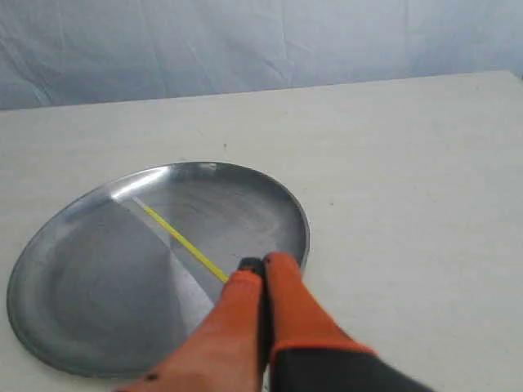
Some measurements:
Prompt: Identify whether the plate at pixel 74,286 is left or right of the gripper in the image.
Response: Left

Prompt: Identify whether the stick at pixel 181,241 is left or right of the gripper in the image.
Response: Left

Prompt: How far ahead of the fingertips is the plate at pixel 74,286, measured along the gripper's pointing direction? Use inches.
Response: Around 7.7 inches

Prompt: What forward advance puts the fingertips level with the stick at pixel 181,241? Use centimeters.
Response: Around 23.8 centimeters

